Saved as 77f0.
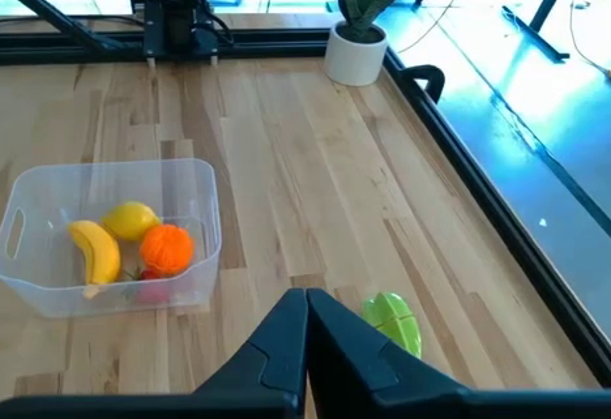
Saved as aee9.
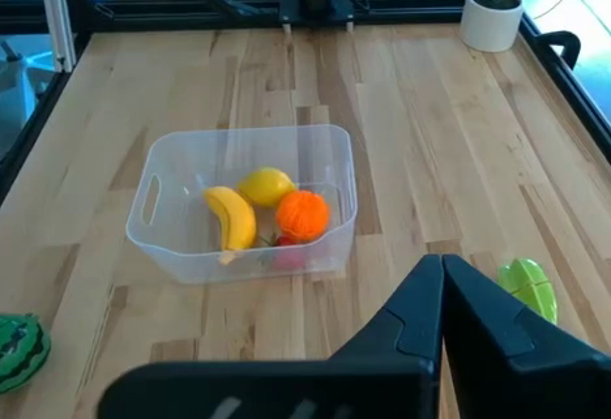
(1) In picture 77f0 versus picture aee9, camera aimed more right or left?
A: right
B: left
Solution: A
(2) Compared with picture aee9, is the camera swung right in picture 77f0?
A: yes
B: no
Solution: A
